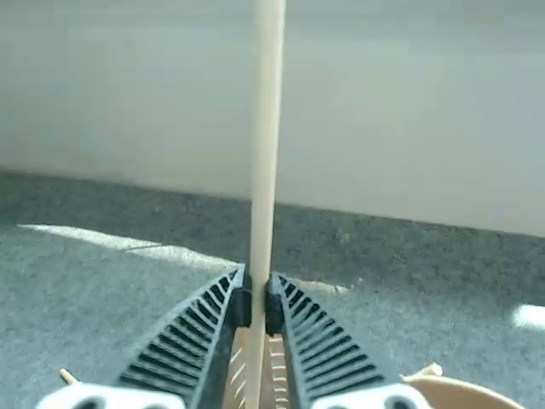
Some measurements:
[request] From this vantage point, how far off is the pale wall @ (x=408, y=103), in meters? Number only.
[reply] 0.354
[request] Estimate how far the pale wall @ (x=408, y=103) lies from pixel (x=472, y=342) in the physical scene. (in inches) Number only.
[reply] 8.5
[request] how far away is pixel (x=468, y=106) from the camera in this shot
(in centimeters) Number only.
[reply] 34.2
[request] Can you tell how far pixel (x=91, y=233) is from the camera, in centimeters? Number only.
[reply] 44.4
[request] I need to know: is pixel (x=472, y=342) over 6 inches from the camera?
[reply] yes
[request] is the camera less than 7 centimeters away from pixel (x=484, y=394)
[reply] no
